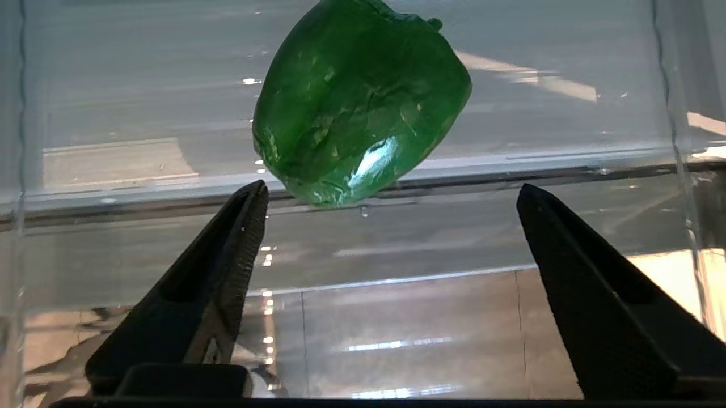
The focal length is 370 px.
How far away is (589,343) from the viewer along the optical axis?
90 millimetres

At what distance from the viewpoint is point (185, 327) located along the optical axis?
0.070 m

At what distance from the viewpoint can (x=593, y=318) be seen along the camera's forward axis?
0.088 meters

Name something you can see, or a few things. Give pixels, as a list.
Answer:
- green bell pepper (357,101)

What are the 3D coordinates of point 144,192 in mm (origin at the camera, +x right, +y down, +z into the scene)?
(-131, -7, 215)

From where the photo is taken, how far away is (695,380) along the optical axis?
0.065 m

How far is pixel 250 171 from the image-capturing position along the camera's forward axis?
214mm

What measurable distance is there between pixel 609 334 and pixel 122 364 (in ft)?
0.329

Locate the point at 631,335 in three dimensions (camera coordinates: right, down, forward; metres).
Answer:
(0.056, 0.028, 0.077)

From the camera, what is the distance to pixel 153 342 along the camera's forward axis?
0.067 m

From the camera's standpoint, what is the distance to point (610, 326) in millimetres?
83

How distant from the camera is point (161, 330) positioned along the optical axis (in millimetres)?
69
